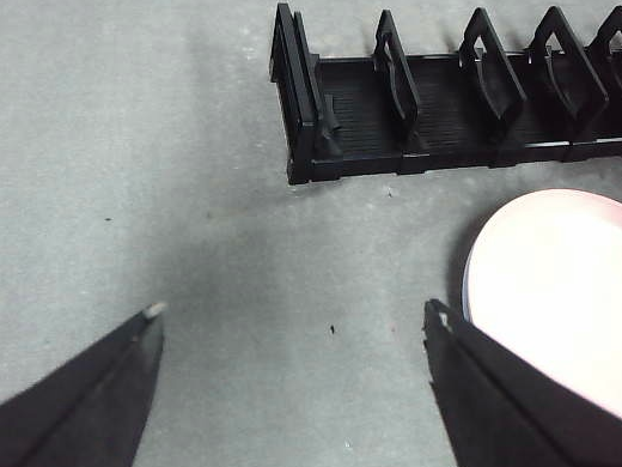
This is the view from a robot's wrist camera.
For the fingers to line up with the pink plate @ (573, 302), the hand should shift 20.4 centimetres to the right.
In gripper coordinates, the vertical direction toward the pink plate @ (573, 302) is down.
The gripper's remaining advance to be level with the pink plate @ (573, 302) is 24.2 centimetres.
